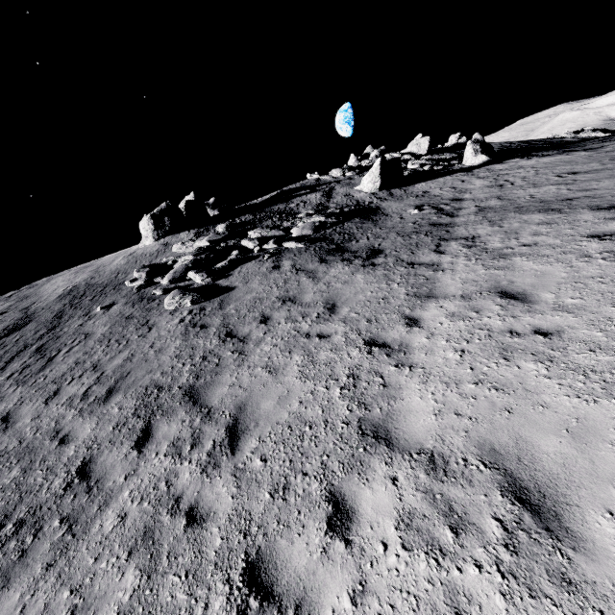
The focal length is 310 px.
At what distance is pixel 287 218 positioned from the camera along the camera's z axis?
19.1m

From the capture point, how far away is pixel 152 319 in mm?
10891

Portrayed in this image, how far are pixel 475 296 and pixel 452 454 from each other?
13.1 feet

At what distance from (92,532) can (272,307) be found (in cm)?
627

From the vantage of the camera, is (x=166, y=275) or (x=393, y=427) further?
(x=166, y=275)

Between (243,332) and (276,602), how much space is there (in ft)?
20.0

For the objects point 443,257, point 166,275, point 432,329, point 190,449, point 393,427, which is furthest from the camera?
point 166,275

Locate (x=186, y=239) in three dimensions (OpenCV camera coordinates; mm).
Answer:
(-7059, -3966, 18000)

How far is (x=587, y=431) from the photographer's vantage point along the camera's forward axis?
10.8ft

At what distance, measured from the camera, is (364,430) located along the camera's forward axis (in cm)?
448

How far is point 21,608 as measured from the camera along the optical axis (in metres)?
3.74

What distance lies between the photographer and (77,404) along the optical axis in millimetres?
7410

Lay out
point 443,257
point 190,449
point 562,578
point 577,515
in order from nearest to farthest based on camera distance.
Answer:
point 562,578, point 577,515, point 190,449, point 443,257

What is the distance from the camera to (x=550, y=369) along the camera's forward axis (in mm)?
4184

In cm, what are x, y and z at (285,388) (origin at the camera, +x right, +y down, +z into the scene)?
(-41, 155, 589)

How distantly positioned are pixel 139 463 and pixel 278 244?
11037mm

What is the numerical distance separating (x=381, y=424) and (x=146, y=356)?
694cm

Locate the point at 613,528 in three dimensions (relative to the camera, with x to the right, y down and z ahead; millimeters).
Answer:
(2527, 1829, 2539)

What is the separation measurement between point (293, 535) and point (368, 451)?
135 cm

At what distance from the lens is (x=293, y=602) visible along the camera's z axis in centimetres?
297

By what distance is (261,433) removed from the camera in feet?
16.6

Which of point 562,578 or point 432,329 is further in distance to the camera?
point 432,329

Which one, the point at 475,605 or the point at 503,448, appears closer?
the point at 475,605
